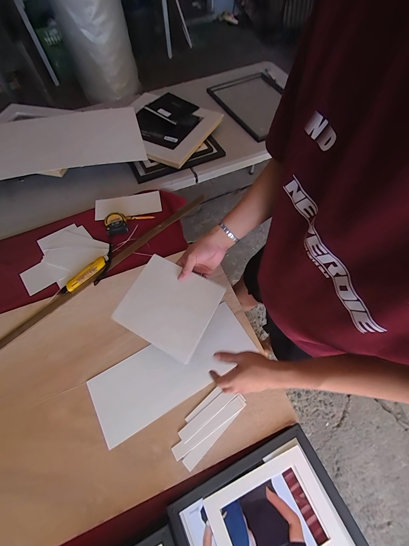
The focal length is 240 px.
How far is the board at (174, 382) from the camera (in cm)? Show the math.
Edge pixels: (97, 418), (241, 325)
True size across the view ~ 41.6 cm
Apparent size = sqrt((241 - 97)**2 + (418 - 325)**2) = 171 px
Depth = focal length * true size / apparent size = 240 * 41.6 / 171 = 58.4 cm
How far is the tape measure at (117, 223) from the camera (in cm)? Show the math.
Edge pixels: (104, 226), (127, 221)
True size across the view ~ 7.1 cm
Apparent size = sqrt((127 - 104)**2 + (226 - 221)**2) = 24 px
Depth = focal length * true size / apparent size = 240 * 7.1 / 24 = 71.0 cm
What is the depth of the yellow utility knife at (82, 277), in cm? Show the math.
Edge pixels: (58, 294), (106, 259)
True size across the view ~ 16.9 cm
Apparent size = sqrt((106 - 58)**2 + (294 - 259)**2) = 59 px
Depth = focal length * true size / apparent size = 240 * 16.9 / 59 = 68.7 cm
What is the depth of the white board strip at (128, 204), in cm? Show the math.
Edge pixels: (94, 211), (161, 201)
True size across the view ~ 22.9 cm
Apparent size = sqrt((161 - 94)**2 + (211 - 201)**2) = 68 px
Depth = focal length * true size / apparent size = 240 * 22.9 / 68 = 80.8 cm
